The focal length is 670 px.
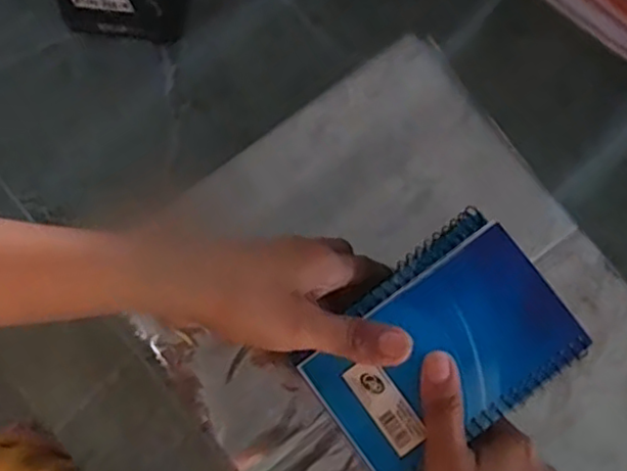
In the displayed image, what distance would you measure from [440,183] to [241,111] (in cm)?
13.8

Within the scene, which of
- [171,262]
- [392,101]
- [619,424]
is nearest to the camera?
[171,262]

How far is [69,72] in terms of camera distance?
461mm

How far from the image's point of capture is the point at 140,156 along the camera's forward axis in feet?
1.45

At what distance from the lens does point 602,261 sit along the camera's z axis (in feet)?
1.37

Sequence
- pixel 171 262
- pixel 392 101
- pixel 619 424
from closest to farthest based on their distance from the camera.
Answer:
1. pixel 171 262
2. pixel 619 424
3. pixel 392 101

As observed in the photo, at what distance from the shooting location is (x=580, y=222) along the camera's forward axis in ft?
1.39

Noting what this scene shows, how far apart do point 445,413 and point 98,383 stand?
210 millimetres

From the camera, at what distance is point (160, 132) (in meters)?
0.45

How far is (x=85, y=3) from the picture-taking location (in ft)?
1.41

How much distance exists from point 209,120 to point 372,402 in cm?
21.6

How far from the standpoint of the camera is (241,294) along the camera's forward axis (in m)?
0.31

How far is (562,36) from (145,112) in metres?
0.29

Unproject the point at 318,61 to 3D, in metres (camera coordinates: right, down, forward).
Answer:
(0.004, -0.116, 0.449)

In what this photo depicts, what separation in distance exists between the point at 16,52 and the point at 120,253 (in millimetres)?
240

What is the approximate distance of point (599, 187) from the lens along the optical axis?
0.43 m

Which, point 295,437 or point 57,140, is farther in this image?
point 57,140

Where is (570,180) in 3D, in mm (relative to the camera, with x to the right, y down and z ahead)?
(168, -36, 433)

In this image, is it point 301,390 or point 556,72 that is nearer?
point 301,390

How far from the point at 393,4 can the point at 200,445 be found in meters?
0.31

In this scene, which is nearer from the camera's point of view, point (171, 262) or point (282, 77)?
point (171, 262)

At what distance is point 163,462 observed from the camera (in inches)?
15.73

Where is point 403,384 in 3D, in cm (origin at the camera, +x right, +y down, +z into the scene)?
(4.6, 7.6, 34.3)
